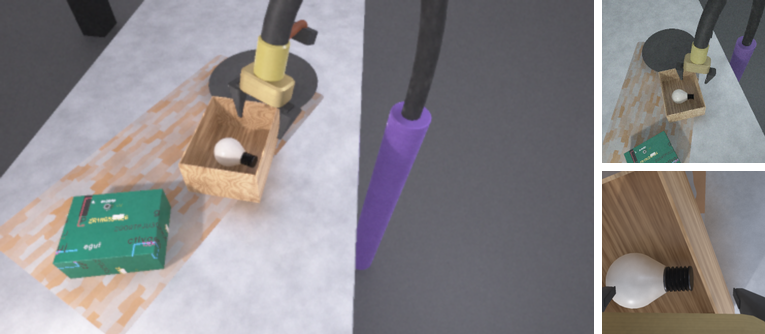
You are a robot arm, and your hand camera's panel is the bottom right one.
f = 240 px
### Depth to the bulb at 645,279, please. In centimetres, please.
21.9

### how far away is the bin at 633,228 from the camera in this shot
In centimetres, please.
24.9

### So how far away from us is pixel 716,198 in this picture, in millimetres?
227

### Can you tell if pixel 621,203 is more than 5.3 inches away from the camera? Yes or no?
Yes

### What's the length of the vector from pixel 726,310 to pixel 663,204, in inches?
4.7

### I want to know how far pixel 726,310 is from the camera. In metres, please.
0.223

